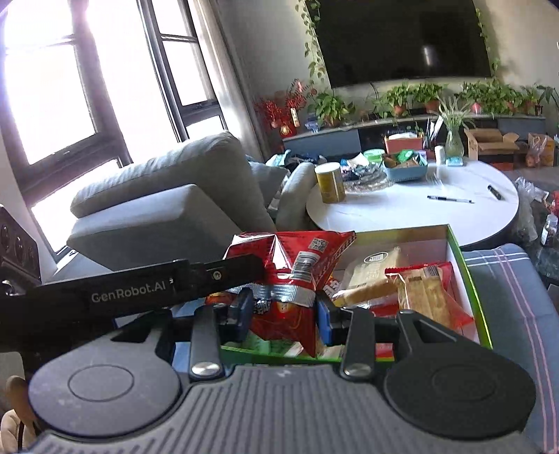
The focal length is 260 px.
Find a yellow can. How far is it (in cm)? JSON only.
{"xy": [328, 174], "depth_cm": 77.3}
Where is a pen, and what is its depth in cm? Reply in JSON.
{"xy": [433, 197], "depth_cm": 65.3}
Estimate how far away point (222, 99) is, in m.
1.891
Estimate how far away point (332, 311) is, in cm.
9.8
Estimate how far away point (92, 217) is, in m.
0.522
